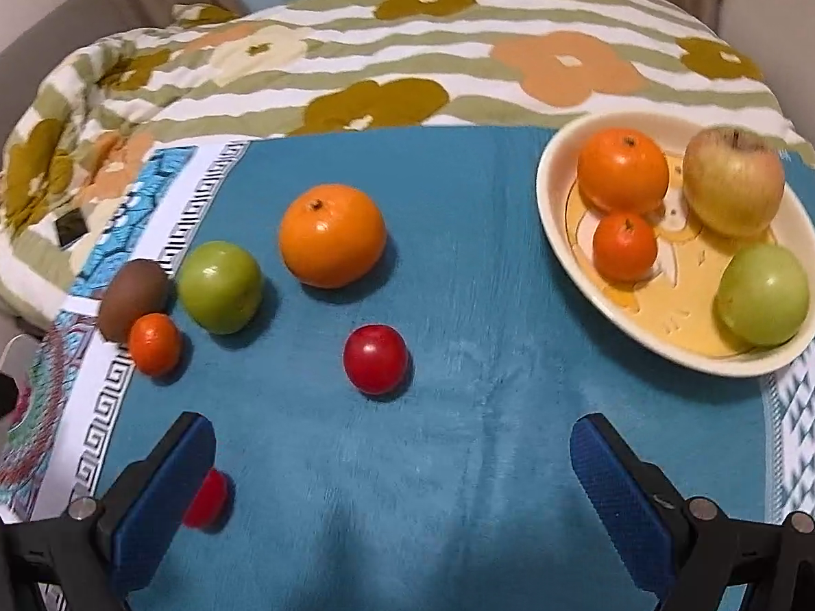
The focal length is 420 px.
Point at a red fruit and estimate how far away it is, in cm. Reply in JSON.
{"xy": [375, 359], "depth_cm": 19.2}
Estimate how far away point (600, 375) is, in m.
0.19
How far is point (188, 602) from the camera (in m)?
0.16
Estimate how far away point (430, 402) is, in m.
0.20
